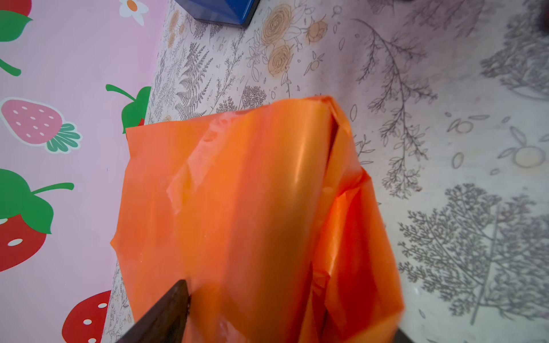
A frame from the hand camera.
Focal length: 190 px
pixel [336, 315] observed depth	2.8in.
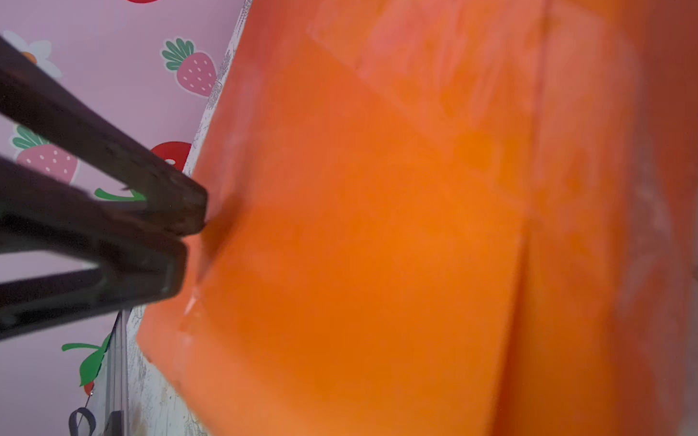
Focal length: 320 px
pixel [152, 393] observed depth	14.8in.
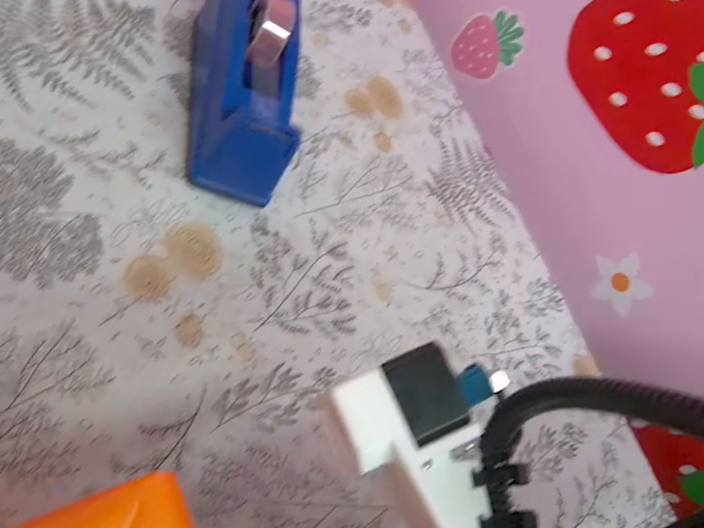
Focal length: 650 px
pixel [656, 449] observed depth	25.2in.
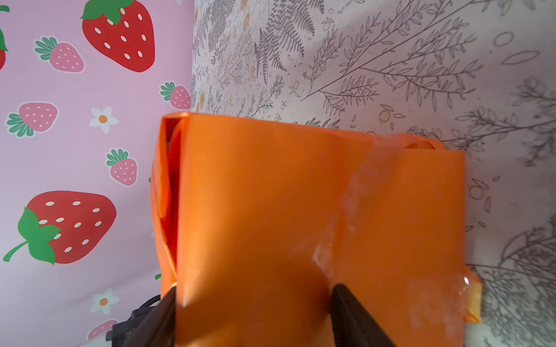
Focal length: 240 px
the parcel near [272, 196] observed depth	3.3in.
